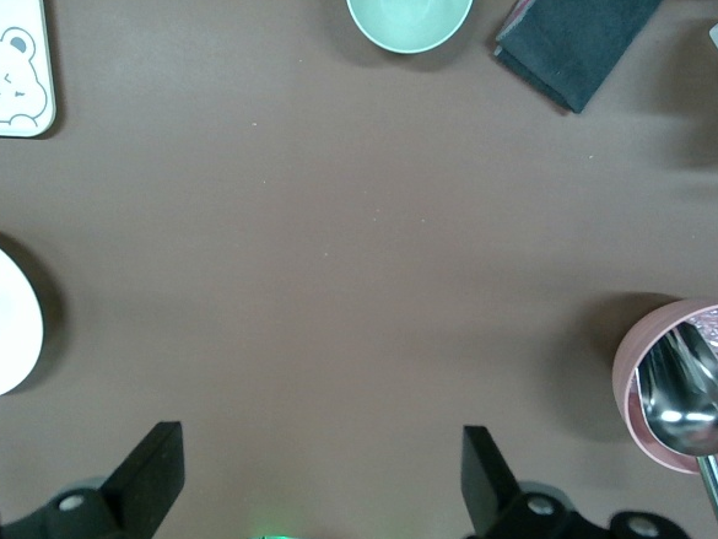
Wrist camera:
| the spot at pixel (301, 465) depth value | 623 millimeters |
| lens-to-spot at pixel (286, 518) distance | 646 millimeters |
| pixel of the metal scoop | (686, 397) |
